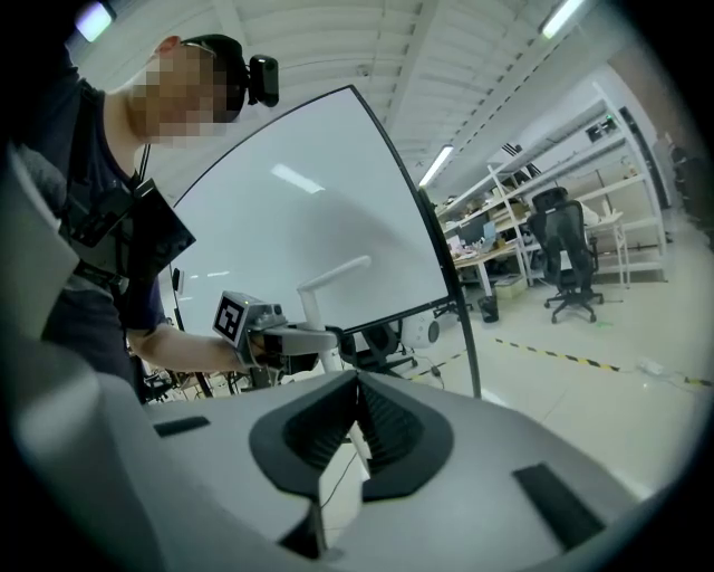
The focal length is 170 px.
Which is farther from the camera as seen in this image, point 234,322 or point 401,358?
point 401,358

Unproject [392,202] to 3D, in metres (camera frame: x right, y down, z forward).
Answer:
(0.107, -0.233, 0.453)

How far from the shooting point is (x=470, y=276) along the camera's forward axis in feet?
10.27

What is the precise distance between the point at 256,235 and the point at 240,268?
0.452 feet

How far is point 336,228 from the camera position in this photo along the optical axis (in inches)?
19.04

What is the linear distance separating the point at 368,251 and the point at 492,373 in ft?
4.36

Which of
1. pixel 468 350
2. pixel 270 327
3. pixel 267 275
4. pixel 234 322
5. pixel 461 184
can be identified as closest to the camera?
pixel 234 322

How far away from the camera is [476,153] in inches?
94.42

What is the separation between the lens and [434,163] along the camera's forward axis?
241.8cm

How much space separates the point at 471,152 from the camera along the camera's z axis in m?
2.47

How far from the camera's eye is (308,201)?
19.42 inches

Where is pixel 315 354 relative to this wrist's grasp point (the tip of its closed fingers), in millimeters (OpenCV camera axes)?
(-56, 59, 144)

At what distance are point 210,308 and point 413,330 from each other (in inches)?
48.75

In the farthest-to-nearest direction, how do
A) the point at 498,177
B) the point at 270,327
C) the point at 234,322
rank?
1. the point at 498,177
2. the point at 270,327
3. the point at 234,322

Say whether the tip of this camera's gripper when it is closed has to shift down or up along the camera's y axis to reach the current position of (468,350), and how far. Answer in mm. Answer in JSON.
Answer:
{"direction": "down", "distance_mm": 153}

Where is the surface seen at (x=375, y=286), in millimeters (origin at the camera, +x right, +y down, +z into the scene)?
(58, 9, 475)

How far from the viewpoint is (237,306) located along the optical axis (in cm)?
20.9

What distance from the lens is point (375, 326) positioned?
19.01 inches

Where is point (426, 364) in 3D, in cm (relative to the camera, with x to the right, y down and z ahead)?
(68.9, 78.2, 146.2)

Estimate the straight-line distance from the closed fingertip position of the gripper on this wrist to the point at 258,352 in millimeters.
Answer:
174

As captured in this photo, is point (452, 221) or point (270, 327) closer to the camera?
point (270, 327)

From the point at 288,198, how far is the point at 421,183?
11.399 ft

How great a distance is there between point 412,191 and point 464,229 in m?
3.06

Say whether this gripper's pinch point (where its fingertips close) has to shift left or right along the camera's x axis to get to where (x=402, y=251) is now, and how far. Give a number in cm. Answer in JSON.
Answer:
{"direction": "right", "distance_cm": 13.9}

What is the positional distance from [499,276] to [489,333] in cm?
165.6

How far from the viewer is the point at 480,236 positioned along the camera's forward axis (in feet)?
8.23
